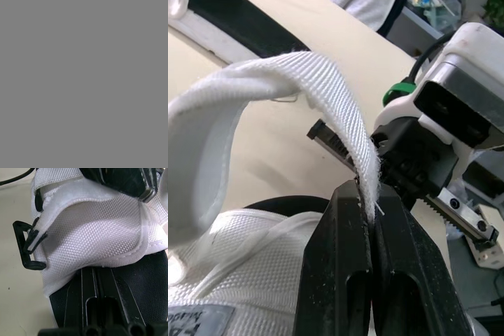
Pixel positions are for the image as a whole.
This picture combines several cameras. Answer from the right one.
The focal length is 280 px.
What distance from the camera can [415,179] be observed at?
0.449 feet

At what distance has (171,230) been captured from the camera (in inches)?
2.99

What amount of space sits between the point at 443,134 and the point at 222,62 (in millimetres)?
199

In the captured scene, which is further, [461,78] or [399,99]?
[399,99]

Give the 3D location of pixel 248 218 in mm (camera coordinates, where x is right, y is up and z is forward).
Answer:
(-35, -20, 109)

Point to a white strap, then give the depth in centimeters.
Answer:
(250, 91), 5.7 centimeters

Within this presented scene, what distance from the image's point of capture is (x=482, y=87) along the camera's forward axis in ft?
0.33

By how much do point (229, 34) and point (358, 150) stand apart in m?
0.21

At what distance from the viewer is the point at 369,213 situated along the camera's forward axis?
0.07 meters

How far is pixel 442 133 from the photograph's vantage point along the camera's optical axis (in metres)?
0.14

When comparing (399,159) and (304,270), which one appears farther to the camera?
(399,159)

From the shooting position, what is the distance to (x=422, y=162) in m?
0.14

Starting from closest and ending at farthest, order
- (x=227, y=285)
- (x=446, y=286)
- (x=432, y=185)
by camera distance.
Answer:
(x=446, y=286), (x=227, y=285), (x=432, y=185)

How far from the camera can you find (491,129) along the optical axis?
10.4 centimetres

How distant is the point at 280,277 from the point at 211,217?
0.03 metres

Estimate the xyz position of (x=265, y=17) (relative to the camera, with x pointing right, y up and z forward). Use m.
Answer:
(-0.072, 0.153, 0.279)

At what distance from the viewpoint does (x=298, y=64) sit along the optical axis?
65 millimetres

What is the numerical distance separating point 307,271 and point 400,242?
2.2 cm
